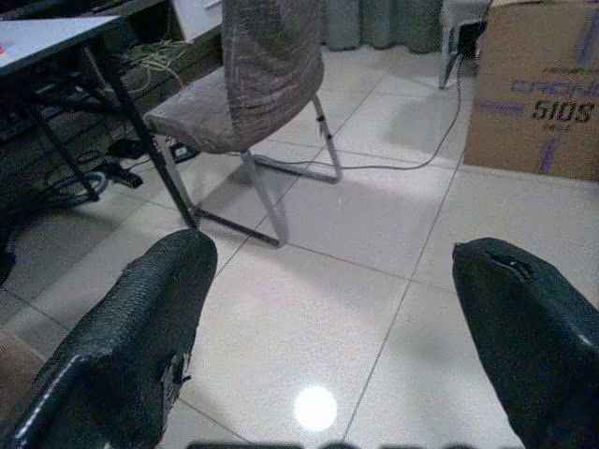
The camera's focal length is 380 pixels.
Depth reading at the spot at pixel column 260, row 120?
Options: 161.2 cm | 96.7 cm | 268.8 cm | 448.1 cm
96.7 cm
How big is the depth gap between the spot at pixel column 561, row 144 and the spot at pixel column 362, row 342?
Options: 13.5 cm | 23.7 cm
23.7 cm
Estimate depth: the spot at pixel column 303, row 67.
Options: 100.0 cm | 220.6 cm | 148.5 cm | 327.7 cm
100.0 cm
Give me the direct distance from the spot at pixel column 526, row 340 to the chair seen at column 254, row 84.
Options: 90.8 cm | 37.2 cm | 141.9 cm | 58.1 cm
90.8 cm
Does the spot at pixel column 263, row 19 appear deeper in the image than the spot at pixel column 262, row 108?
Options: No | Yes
No
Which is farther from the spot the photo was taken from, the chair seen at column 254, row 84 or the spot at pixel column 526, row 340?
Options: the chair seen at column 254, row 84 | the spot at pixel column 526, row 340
the chair seen at column 254, row 84
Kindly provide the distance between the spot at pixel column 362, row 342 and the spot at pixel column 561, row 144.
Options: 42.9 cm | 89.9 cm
89.9 cm
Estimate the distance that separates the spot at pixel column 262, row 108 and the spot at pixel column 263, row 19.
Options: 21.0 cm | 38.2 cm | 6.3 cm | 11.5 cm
21.0 cm
